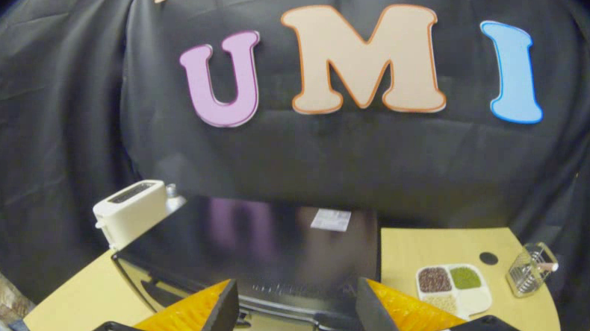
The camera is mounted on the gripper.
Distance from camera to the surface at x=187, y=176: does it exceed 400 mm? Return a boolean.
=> True
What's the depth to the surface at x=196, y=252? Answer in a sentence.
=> The camera is 253 mm from the surface at x=196, y=252.
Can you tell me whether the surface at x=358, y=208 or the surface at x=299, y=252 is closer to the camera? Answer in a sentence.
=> The surface at x=299, y=252 is nearer.
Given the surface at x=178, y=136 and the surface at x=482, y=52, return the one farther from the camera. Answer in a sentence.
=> The surface at x=178, y=136, it's more distant.
